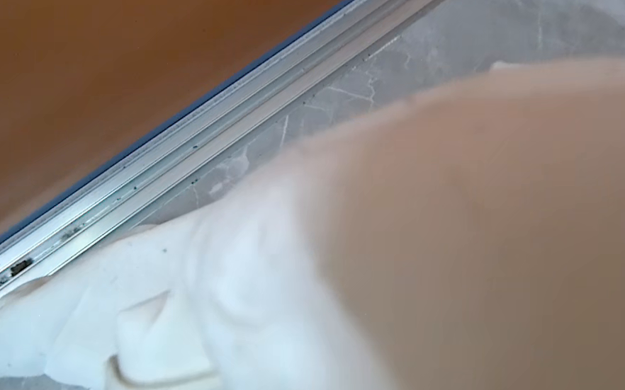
(1) I'd like the distance from the camera to pixel (189, 14).
1. 107.0 cm 2. 26.6 cm 3. 13.3 cm 4. 53.3 cm
Solution: 2
(2) Pixel (361, 3) — depth?
1. 83.8 cm 2. 52.1 cm 3. 32.4 cm 4. 134.7 cm
Solution: 3
(3) What's the camera depth reading for pixel (340, 18)?
1. 55.6 cm 2. 32.4 cm 3. 18.9 cm
Solution: 2
(4) Which one is more distant from the lens: pixel (520, 26) or pixel (35, 255)?
1. pixel (35, 255) 2. pixel (520, 26)
Solution: 1
(5) How far away does pixel (254, 97) sit from the point where this was shot?
1. 171.5 cm 2. 31.3 cm 3. 55.2 cm 4. 97.3 cm
Solution: 2
(6) How far back from the lens is pixel (586, 19)?
1. 6.5 cm 2. 26.1 cm 3. 13.0 cm 4. 52.2 cm
Solution: 2
(7) Measure how far pixel (35, 255) and pixel (520, 26) are from each other.
1. 32.1 cm 2. 17.5 cm
Solution: 1
(8) Compute the norm of the vector from pixel (254, 97) to pixel (586, 19).
1. 30.3 cm 2. 20.7 cm 3. 44.5 cm
Solution: 2
